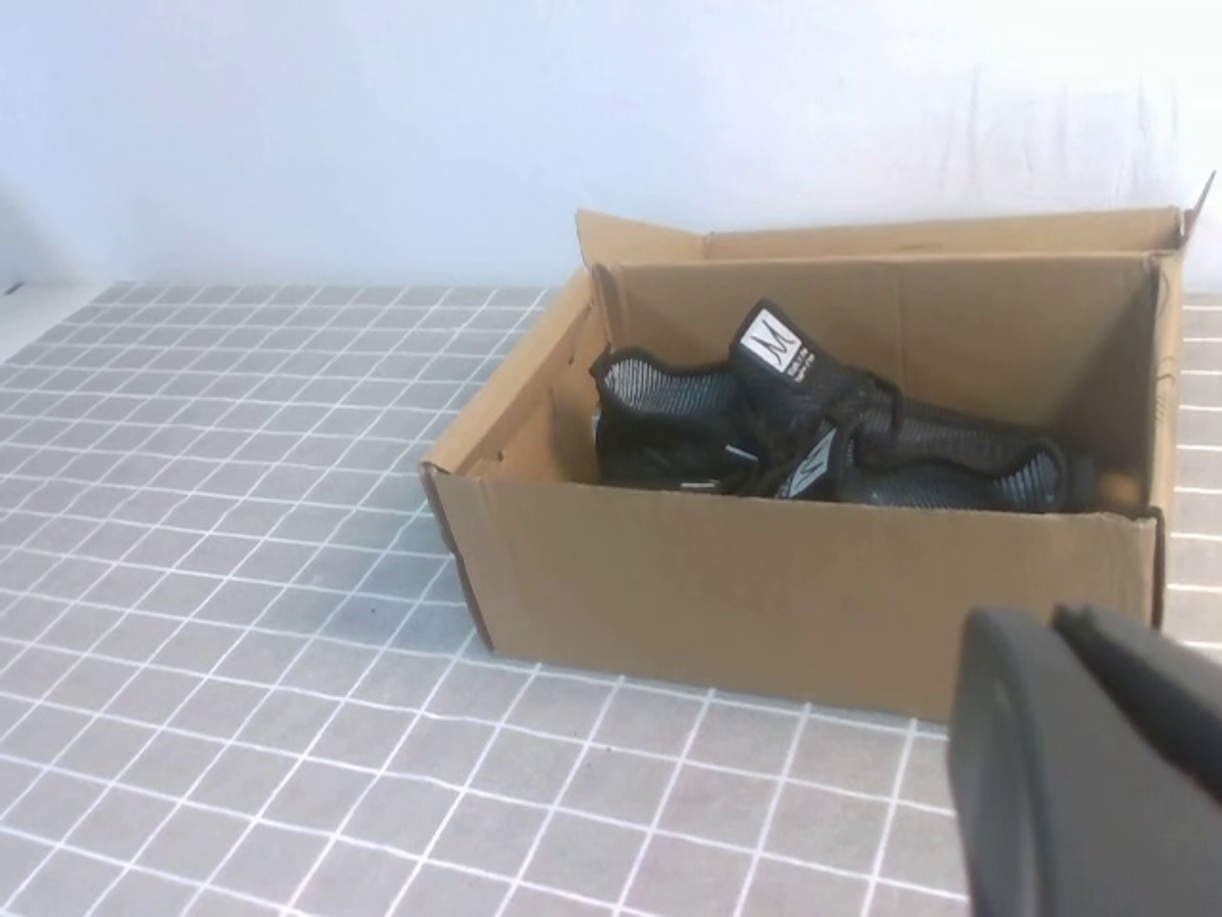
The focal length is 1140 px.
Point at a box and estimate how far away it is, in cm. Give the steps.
Position in the image: (764, 575)
Endpoints: (422, 471), (1173, 464)
Apparent size = √((1173 − 422)² + (471 − 464)²) = 751 px
True size ≈ 32.1 cm
Depth = focal length × true size ÷ apparent size = 1140 × 32.1 ÷ 751 = 48.7 cm
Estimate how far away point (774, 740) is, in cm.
53.0
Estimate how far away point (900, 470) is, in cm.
58.6
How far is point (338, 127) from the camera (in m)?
0.98
